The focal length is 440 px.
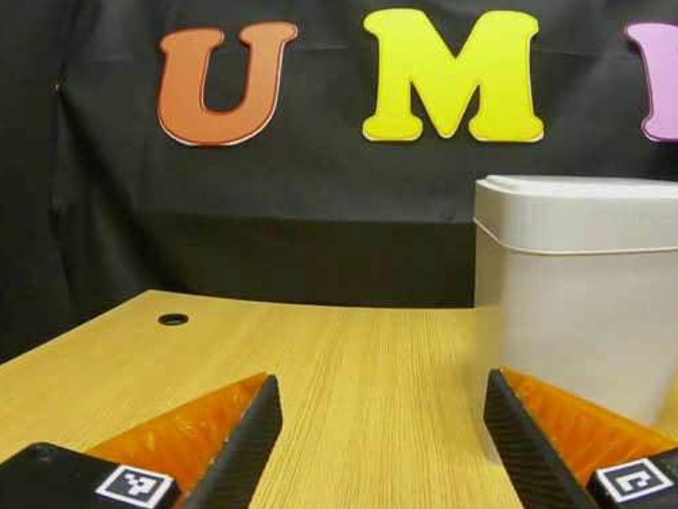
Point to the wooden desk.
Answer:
(338, 381)

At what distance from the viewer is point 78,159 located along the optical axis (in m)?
0.724

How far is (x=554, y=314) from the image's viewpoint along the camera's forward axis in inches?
9.91

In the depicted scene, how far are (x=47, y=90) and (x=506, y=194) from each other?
2.787 feet

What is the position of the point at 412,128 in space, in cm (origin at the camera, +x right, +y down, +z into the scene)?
(12.2, -24.0, 68.8)

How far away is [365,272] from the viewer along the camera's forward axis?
2.376ft

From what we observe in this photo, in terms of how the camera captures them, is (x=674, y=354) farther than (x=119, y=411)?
No

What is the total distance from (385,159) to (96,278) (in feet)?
2.074

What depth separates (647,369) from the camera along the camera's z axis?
25.5 centimetres

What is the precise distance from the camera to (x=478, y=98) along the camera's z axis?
67.1 centimetres

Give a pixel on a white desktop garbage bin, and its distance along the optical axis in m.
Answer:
(593, 287), 0.241 m

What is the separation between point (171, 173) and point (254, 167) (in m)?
0.161

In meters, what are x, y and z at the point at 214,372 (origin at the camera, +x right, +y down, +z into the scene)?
(-0.147, 0.159, 0.475)

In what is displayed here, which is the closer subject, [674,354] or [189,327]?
[674,354]

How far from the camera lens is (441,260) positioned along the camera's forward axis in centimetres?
70.6

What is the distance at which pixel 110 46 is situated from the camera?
2.213 feet

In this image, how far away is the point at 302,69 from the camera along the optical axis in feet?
2.271

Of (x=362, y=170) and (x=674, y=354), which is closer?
(x=674, y=354)

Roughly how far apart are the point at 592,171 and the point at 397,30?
0.453m
